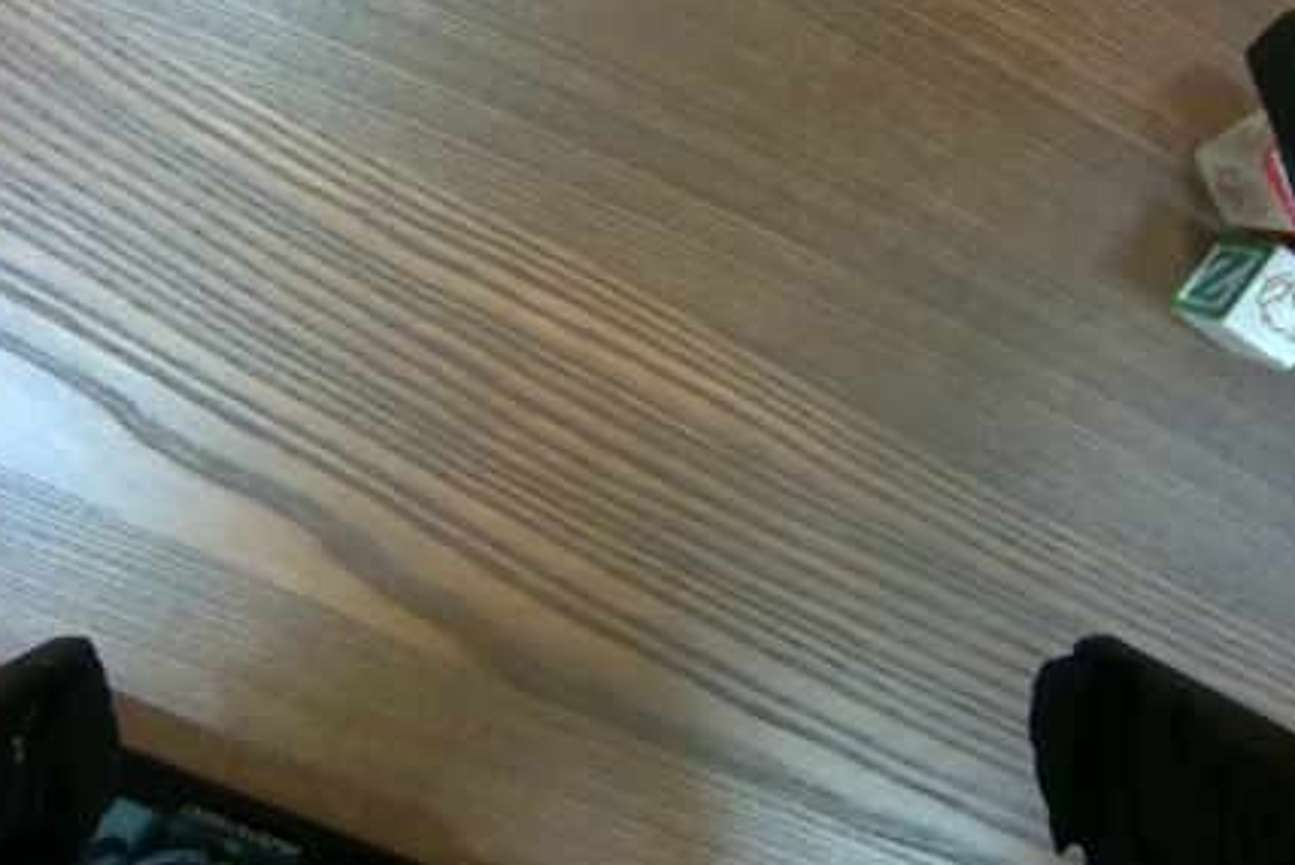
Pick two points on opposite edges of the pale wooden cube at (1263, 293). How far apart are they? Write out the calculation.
Physical size ~ 3.5 cm
Edge pixels: (1224, 345), (1294, 253)
Size in the image = sqrt((1294 - 1224)**2 + (345 - 253)**2) = 116 px
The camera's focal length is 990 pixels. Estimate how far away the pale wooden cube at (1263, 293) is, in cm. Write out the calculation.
Distance from the camera = focal length * physical size / size in the image = 990 * 3.5 / 116 = 29.9 cm
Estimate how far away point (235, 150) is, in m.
0.315
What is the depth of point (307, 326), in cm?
32.8
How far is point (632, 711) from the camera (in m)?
0.362
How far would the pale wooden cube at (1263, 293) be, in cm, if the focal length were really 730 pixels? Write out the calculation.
Distance from the camera = focal length * physical size / size in the image = 730 * 3.5 / 116 = 22.0 cm
